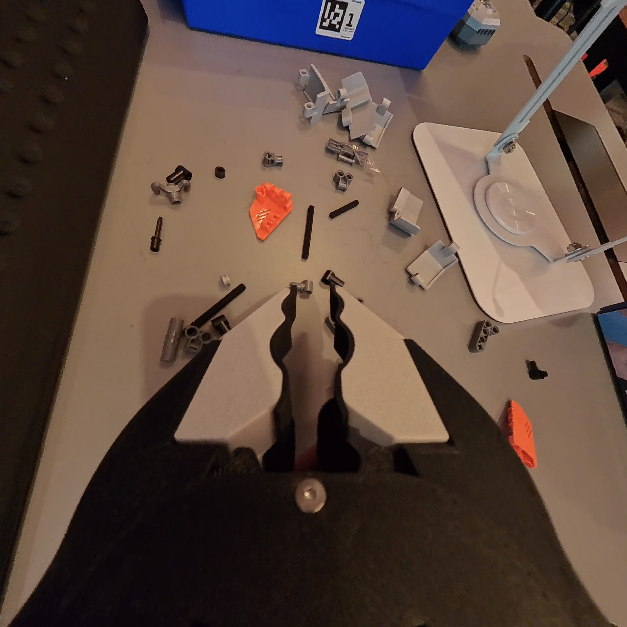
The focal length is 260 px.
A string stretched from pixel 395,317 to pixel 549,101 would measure 0.48 metres.
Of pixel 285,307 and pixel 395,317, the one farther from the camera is pixel 395,317.
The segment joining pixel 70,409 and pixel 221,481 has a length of 0.13 metres.
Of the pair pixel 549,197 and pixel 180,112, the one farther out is pixel 549,197.
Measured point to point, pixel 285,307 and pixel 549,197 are 0.38 metres apart.
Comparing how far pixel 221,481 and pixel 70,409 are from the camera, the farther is pixel 70,409.
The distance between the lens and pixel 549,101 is 0.40 metres.
